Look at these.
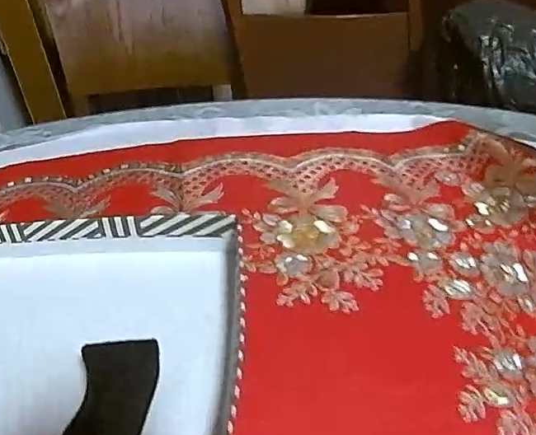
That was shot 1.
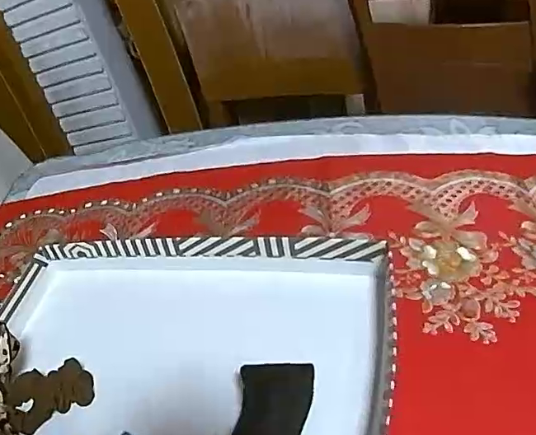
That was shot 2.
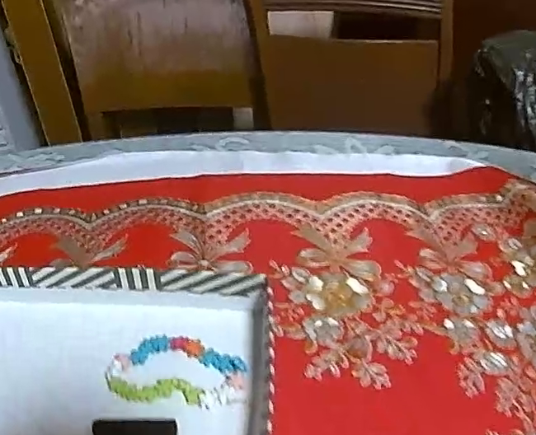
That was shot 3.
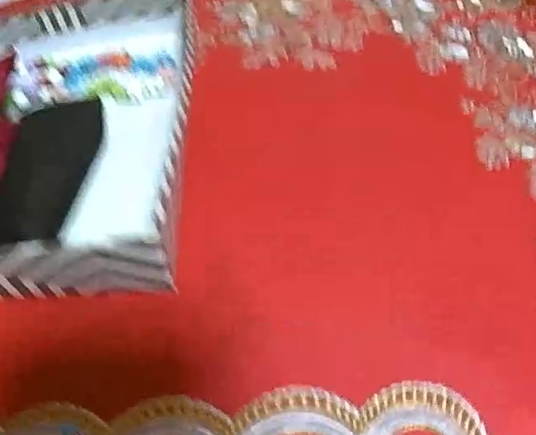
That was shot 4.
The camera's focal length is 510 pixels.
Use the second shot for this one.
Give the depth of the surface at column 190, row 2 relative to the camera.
97.1 centimeters
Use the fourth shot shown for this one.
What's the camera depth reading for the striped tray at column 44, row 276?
19.0 centimeters
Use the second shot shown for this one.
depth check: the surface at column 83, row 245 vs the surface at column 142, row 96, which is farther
the surface at column 142, row 96
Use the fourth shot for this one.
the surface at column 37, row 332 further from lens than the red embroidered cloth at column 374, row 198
no
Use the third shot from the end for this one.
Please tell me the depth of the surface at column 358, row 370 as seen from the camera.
34.0 centimeters
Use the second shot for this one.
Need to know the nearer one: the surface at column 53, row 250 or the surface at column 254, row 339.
the surface at column 254, row 339
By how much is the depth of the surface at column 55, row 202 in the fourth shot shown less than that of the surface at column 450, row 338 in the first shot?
13.2 centimeters
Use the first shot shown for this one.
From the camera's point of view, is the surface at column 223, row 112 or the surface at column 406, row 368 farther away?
the surface at column 223, row 112
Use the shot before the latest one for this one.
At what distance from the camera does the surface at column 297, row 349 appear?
34.5 centimeters
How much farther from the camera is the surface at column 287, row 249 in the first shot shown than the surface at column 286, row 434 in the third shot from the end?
13.1 centimeters
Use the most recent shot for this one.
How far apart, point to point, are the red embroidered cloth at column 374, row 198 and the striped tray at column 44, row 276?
15.1 centimeters
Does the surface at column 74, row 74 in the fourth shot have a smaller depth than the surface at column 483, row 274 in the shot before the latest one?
yes
